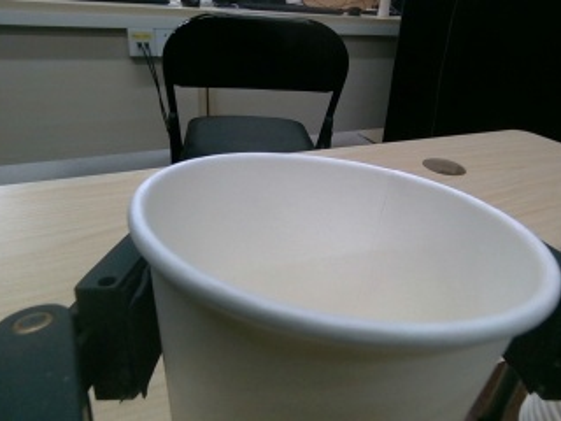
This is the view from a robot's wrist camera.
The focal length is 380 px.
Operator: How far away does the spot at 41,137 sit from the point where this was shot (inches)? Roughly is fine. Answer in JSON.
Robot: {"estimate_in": 51}
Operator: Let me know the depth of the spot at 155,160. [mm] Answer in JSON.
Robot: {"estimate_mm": 1409}
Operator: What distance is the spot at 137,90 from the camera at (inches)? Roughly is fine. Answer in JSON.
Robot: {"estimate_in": 53}
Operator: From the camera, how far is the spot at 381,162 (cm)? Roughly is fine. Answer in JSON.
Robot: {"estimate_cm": 45}
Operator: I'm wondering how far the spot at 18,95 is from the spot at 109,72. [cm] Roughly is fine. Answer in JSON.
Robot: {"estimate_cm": 29}
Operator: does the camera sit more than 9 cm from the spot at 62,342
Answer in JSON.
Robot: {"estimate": false}
